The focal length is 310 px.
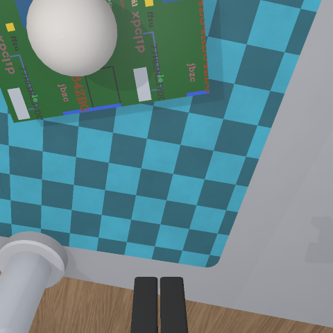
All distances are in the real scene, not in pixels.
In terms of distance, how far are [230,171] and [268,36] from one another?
14.7 centimetres

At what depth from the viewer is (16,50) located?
271mm

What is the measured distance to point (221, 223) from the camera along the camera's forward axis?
1.321ft

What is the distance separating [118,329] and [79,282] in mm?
437

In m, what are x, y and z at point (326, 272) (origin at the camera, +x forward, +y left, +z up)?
(0.448, -0.224, -0.150)

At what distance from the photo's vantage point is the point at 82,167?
360 mm

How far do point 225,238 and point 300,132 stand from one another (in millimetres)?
164

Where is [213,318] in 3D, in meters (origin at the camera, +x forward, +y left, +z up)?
(1.799, -0.268, -0.870)

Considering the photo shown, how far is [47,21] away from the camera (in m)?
0.203

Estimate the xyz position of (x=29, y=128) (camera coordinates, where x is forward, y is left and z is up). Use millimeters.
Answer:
(335, 151, 42)

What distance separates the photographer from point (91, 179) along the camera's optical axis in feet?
1.205

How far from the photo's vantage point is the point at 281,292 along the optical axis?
466 millimetres

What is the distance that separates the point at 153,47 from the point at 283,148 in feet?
0.608

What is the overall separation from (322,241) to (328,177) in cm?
10.0

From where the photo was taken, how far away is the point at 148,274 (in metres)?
0.444

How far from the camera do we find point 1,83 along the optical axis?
0.284 m

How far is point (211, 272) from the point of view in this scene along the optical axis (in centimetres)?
44.5
